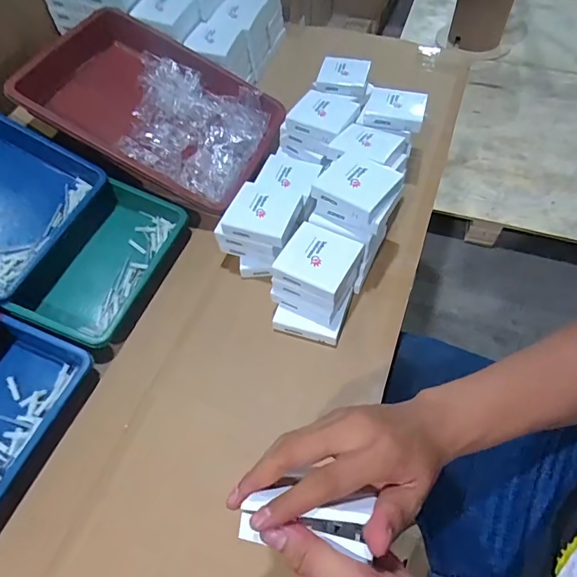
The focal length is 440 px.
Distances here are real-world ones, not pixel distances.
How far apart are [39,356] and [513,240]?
4.859ft

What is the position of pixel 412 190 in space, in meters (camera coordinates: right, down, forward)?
(0.196, -0.154, 0.687)

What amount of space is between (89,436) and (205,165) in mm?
426

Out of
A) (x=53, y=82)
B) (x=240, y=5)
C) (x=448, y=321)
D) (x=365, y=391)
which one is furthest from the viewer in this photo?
(x=448, y=321)

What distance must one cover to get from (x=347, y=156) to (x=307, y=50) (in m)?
0.58

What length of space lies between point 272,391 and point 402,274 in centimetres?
24.0

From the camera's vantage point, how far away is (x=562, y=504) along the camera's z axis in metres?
0.36

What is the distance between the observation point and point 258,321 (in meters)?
0.59

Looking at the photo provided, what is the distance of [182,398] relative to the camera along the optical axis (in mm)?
531

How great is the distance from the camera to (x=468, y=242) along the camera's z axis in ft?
5.05

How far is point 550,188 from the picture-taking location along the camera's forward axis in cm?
158.7

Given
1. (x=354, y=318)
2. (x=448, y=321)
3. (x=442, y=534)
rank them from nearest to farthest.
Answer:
(x=442, y=534) < (x=354, y=318) < (x=448, y=321)

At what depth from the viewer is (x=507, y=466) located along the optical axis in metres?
0.41

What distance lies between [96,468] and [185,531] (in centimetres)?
12.1

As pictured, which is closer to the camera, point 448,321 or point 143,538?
point 143,538

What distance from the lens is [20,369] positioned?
533 mm

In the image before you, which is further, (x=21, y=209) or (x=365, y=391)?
(x=21, y=209)

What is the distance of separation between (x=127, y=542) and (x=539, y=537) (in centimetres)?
38.0

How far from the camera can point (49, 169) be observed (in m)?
0.63

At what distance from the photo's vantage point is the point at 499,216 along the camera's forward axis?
1.48 meters

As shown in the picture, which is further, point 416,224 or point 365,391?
point 416,224

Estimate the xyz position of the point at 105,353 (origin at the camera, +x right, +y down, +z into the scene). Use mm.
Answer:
(-232, 83, 557)

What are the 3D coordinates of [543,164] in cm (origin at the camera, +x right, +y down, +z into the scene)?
(97.1, -47.2, 163.7)
